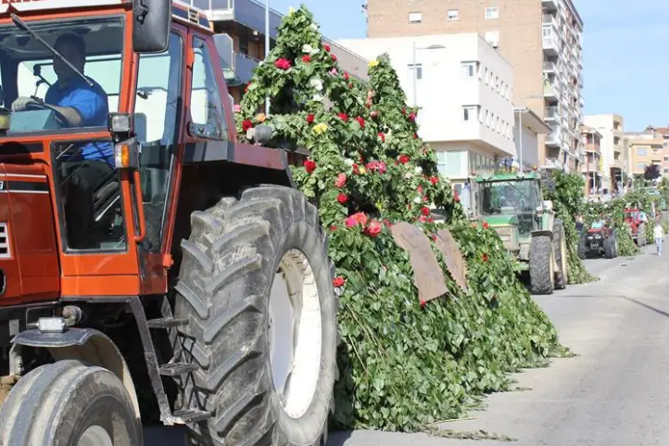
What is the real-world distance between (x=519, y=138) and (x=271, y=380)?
246 ft

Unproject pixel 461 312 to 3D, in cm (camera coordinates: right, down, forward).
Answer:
(119, 84, 964)

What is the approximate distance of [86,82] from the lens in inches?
206

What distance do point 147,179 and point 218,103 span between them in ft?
3.48

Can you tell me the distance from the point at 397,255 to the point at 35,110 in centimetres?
433

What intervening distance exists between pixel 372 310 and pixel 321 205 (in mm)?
2062

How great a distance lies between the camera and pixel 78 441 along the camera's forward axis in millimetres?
4309

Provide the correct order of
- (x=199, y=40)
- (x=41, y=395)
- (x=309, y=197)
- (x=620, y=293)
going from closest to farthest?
(x=41, y=395)
(x=199, y=40)
(x=309, y=197)
(x=620, y=293)

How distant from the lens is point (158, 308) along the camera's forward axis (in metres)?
5.51

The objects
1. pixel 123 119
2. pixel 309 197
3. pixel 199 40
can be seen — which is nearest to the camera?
pixel 123 119

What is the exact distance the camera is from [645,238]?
58.1 m

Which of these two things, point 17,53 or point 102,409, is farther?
point 17,53

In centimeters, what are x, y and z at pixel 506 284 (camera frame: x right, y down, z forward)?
(188, 67, 1127)

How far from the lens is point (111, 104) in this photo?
5195 millimetres

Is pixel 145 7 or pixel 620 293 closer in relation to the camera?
pixel 145 7

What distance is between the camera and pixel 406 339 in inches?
328

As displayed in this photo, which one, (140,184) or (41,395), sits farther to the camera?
(140,184)

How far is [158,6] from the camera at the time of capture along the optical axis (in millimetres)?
4757

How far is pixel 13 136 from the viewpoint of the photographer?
5082mm

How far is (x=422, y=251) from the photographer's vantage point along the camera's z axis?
9.31 metres

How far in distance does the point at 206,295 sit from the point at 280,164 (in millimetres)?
1521

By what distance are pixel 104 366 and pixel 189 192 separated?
52.0 inches

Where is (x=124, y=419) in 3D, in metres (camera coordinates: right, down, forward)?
(-0.95, 0.89, 4.64)
